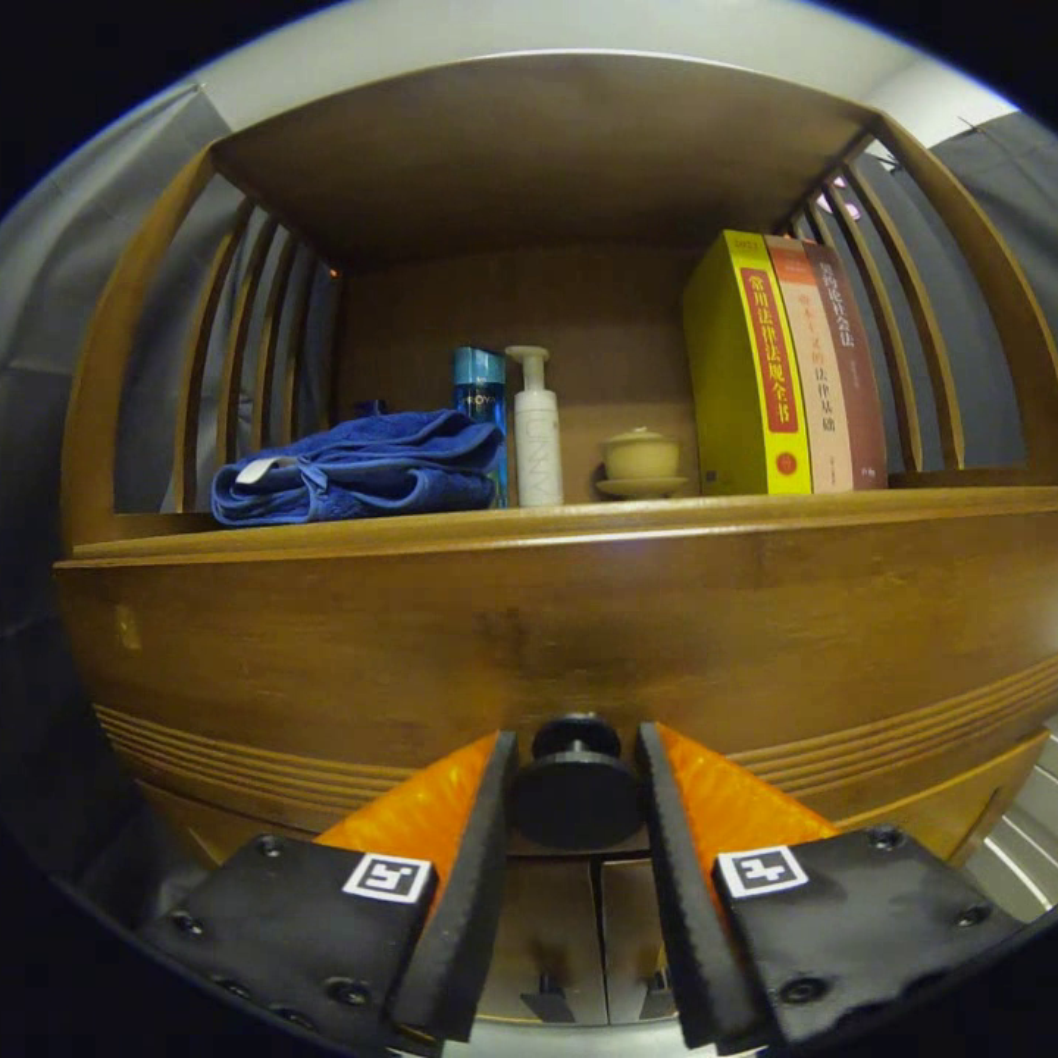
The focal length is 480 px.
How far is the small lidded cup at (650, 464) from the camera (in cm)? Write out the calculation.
Physical size ≈ 7.6 cm
Endpoints: (600, 464), (681, 464)
Size in the image = 681 - 600 = 81 px
Depth = focal length * physical size / size in the image = 480 * 7.6 / 81 = 45.0 cm
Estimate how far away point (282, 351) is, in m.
0.37
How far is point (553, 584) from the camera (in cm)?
15.2
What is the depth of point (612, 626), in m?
0.15
